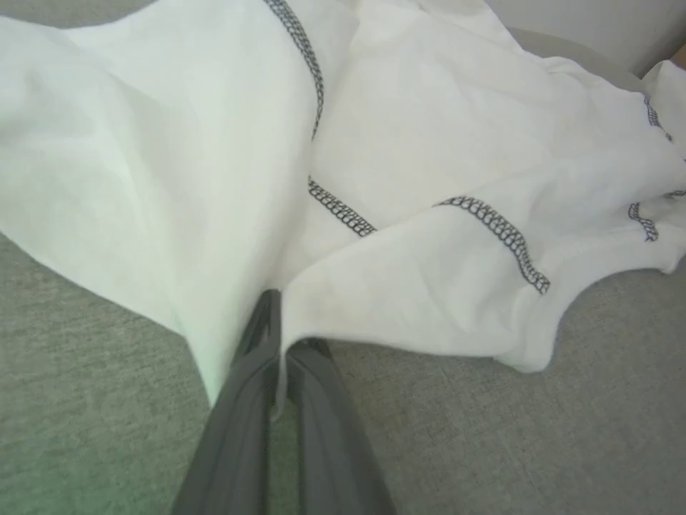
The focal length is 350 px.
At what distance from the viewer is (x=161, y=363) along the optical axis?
0.295 ft

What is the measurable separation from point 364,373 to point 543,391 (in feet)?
0.22

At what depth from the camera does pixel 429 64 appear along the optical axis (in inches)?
7.94

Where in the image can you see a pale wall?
(590, 22)

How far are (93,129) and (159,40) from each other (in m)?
0.05

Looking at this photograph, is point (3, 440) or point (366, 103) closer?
point (3, 440)

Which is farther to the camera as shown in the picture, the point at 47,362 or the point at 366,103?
the point at 366,103

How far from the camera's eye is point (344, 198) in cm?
14.2

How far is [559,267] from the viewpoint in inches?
6.41

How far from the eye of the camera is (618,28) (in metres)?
0.72

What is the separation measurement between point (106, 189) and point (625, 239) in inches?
9.01

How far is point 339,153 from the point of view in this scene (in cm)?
15.2

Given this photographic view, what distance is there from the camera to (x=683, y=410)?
0.506 feet

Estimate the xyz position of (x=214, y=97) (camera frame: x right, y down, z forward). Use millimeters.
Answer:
(-45, -57, 118)

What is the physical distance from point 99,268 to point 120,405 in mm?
38

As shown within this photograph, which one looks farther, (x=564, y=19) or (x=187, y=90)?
(x=564, y=19)

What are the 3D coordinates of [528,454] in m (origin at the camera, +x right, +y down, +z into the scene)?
(0.058, 0.062, 0.118)

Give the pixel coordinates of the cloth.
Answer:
[197,144]

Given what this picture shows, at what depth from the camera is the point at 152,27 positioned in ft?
0.43
